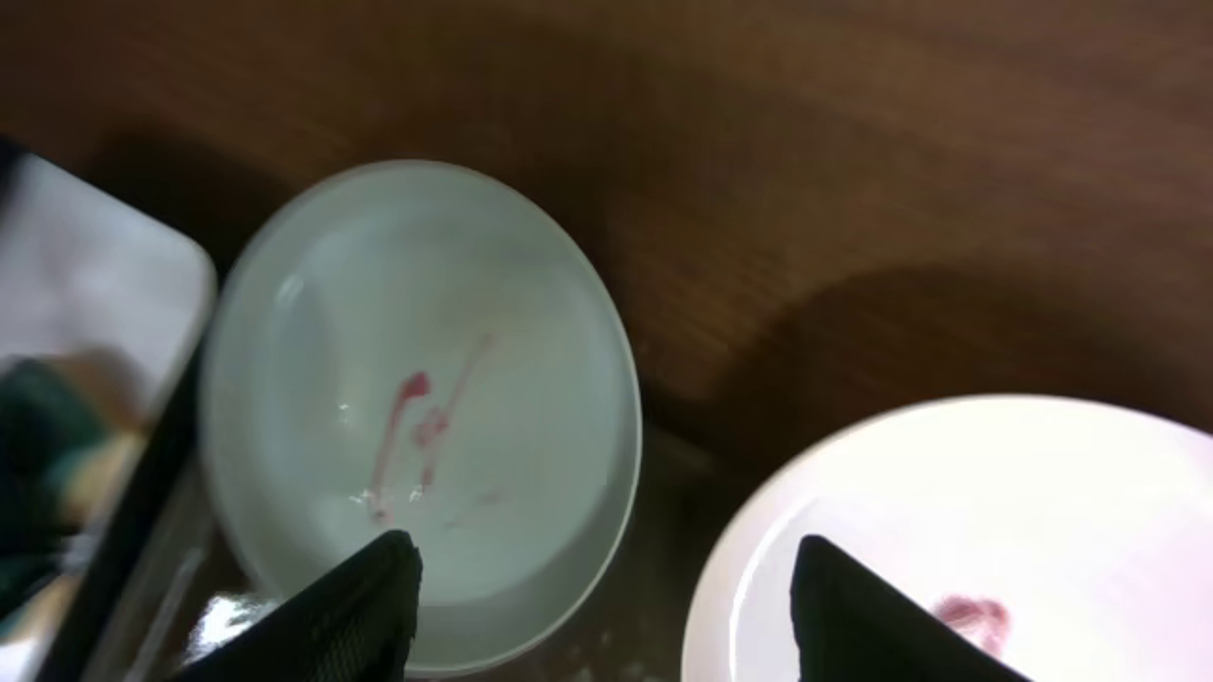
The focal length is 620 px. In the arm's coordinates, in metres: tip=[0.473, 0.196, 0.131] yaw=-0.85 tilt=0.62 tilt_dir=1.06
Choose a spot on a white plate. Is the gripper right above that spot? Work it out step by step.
White plate: at (1016, 501)
Where the gripper would land: (687, 486)
Error right in the picture ≈ 0.102 m
Error up in the picture ≈ 0.000 m
Picture right, in the arm's axes = (cos(yaw), sin(yaw)) = (cos(-0.85), sin(-0.85)) = (0.660, -0.751)
Picture up, in the arm's axes = (-sin(yaw), cos(yaw)) = (0.751, 0.660)
Move = error right × picture right + error up × picture up = 0.102 × (0.660, -0.751) + 0.000 × (0.751, 0.660) = (0.067, -0.077) m
Goal = tip + move = (0.473, 0.196) + (0.067, -0.077) = (0.540, 0.119) m
Length of the move = √(0.067² + (-0.077)²) = 0.102 m
Lined up (within 0.02 m)? 0.102 ≥ 0.02, so no
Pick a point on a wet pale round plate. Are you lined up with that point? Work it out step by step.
Wet pale round plate: at (414, 292)
Where the gripper would land: (687, 486)
Error right in the picture ≈ -0.105 m
Error up in the picture ≈ 0.074 m
Picture right, in the arm's axes = (cos(yaw), sin(yaw)) = (cos(-0.85), sin(-0.85)) = (0.660, -0.751)
Picture up, in the arm's axes = (-sin(yaw), cos(yaw)) = (0.751, 0.660)
Move = error right × picture right + error up × picture up = -0.105 × (0.660, -0.751) + 0.074 × (0.751, 0.660) = (-0.014, 0.128) m
Goal = tip + move = (0.473, 0.196) + (-0.014, 0.128) = (0.459, 0.324) m
Length of the move = √((-0.014)² + 0.128²) = 0.129 m
Lined up (within 0.02 m)? 0.129 ≥ 0.02, so no
